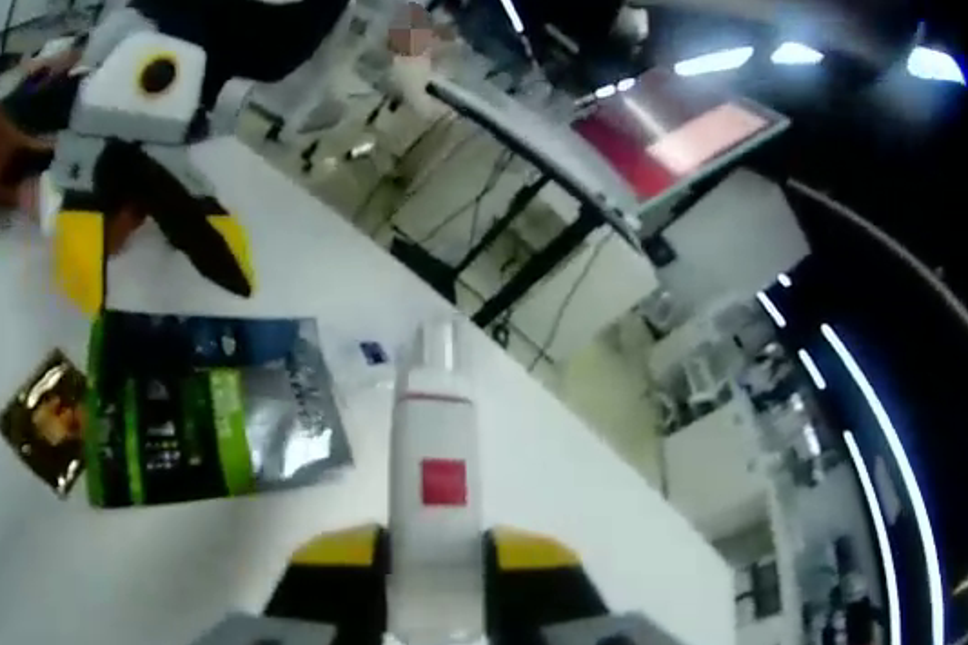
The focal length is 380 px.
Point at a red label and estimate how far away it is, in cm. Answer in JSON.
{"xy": [444, 475], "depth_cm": 11.2}
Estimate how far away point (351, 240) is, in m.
0.351
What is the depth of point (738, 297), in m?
3.210
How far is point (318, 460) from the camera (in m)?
0.215
